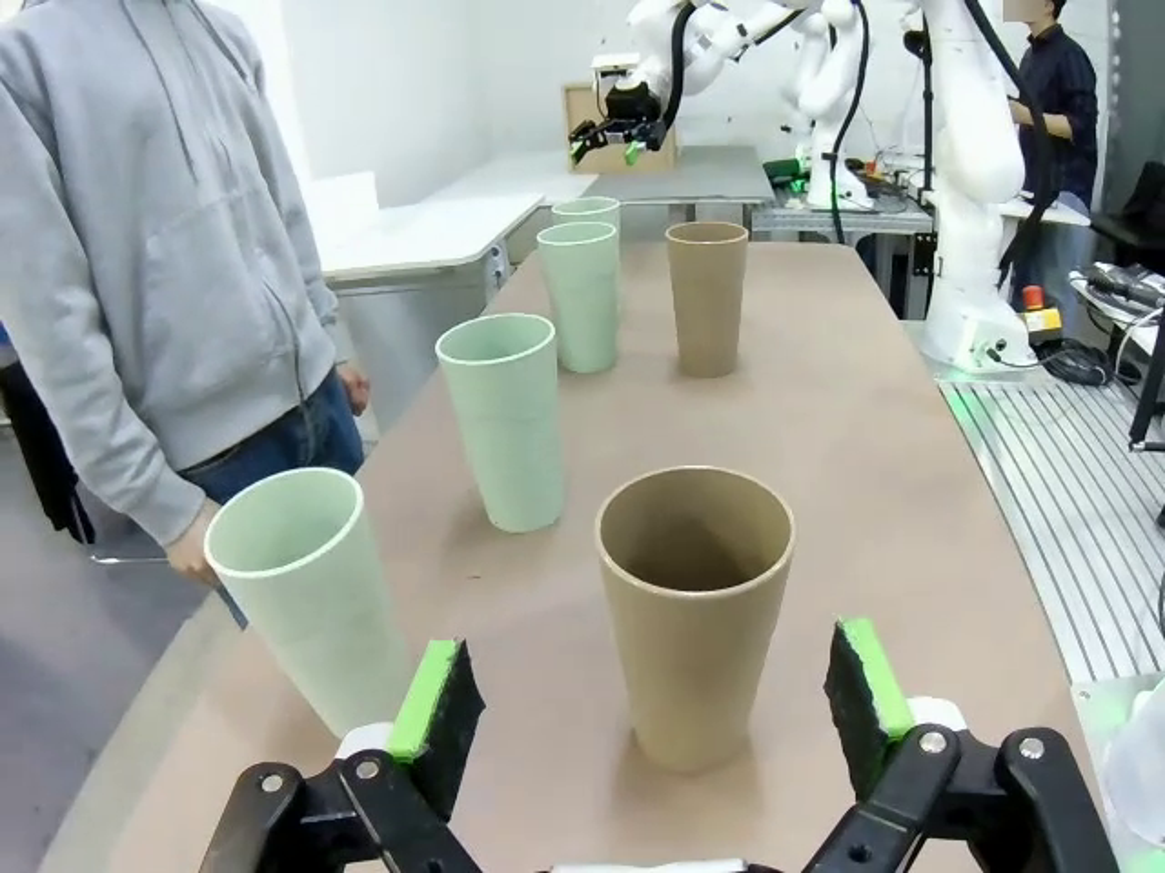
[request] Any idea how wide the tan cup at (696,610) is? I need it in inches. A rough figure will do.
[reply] 3 inches.
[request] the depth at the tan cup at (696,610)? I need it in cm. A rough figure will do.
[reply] 25 centimetres.
